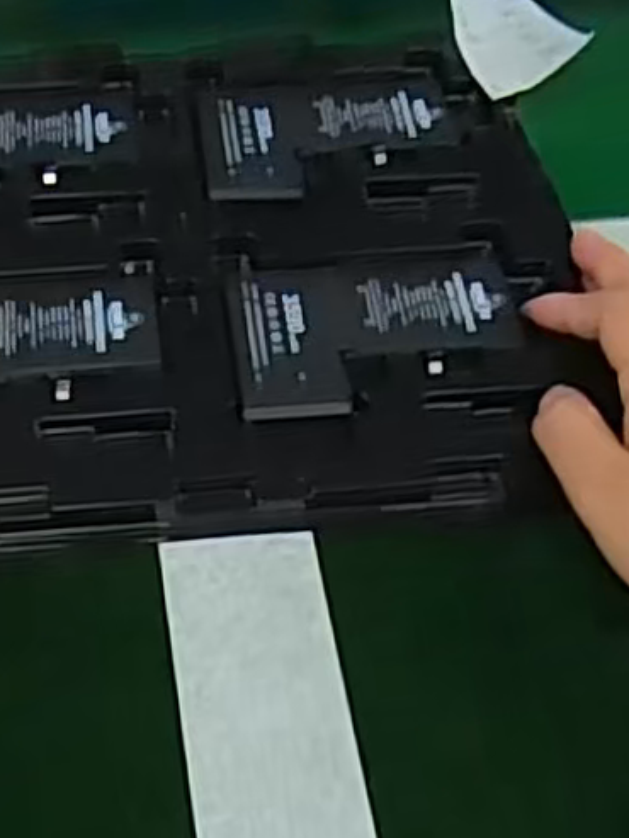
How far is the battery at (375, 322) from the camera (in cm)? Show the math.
Endpoints: (232, 346), (521, 326)
Real size ≈ 10.1 cm
Apparent size = √((521 - 232)² + (346 - 326)²) = 290 px
Focal length ≈ 1120 px
Distance from the camera = focal length · real size / apparent size = 1120 · 10.1 / 290 = 39.0 cm
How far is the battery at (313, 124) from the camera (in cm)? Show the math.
Endpoints: (202, 150), (456, 127)
Real size ≈ 10.1 cm
Apparent size = √((456 - 202)² + (150 - 127)²) = 255 px
Distance from the camera = focal length · real size / apparent size = 1120 · 10.1 / 255 = 44.4 cm
